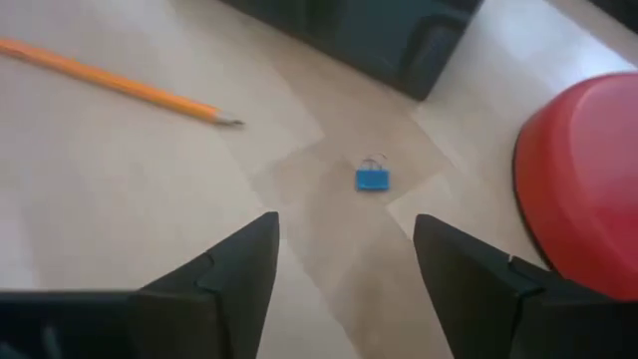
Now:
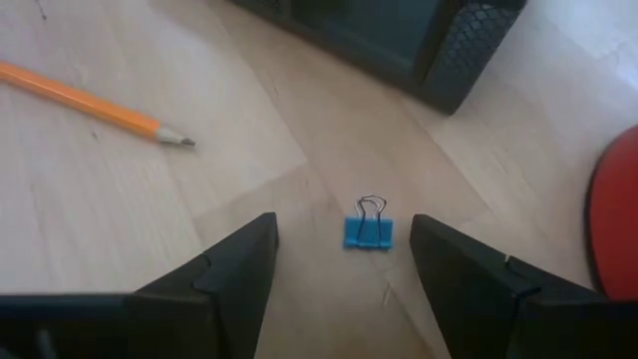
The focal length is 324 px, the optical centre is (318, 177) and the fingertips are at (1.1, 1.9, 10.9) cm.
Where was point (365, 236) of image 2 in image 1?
[371, 182]
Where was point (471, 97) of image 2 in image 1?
[436, 89]
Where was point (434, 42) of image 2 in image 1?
[411, 51]
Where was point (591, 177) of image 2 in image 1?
[517, 141]
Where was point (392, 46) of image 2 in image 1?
[379, 54]
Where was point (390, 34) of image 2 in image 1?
[377, 45]
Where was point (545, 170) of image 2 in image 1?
[487, 138]
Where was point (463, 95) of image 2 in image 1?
[430, 88]
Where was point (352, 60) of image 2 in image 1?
[350, 63]
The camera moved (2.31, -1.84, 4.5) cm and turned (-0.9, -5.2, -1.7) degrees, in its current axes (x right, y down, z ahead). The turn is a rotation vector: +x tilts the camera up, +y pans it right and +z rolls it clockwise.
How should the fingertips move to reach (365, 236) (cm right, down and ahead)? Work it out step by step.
Match in image 1: (371, 182)
Lens distortion: small
Without the rotation = (371, 182) rotated by (0.9, 5.2, 1.7) degrees = (402, 179)
Parallax in y = 179 - 236 = -57 px
Pixels from centre = 179 - 177 = 2 px
Depth = (focal length * move down - pixels from centre * move ahead) / parallax = (324 * (-1.84) - 2 * 4.5) / (-57) = (-596.16 - 9) / (-57) = -605.16 / (-57) = 10.6 cm
Right of the camera = (x - centre x) * depth / focal length = (365 - 318) * 10.6 / 324 = 1.5 cm
Down from the camera = (y - centre y) * depth / focal length = (236 - 177) * 10.6 / 324 = 1.9 cm
Offset = (right, down, depth) - fingertips = (1.5, 1.9, 10.6) - (1.1, 1.9, 10.9) = (0.4, 0.0, -0.3) cm
Between the fingers? yes
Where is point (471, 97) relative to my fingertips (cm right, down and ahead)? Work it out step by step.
Match in image 1: (436, 89)
Lens distortion: small
Without the rotation = (436, 89) rotated by (0.9, 5.2, 1.7) degrees = (474, 84)
Parallax in y = 84 - 97 = -13 px
Pixels from centre = 84 - 177 = -93 px
Depth = (focal length * move down - pixels from centre * move ahead) / parallax = (324 * (-1.84) - (-93) * 4.5) / (-13) = (-596.16 - (-418.5)) / (-13) = -177.66 / (-13) = 13.7 cm
Right of the camera = (x - centre x) * depth / focal length = (471 - 318) * 13.7 / 324 = 6.5 cm
Down from the camera = (y - centre y) * depth / focal length = (97 - 177) * 13.7 / 324 = -3.4 cm
Offset = (right, down, depth) - fingertips = (6.5, -3.4, 13.7) - (1.1, 1.9, 10.9) = (5.4, -5.3, 2.8) cm
Between the fingers? no
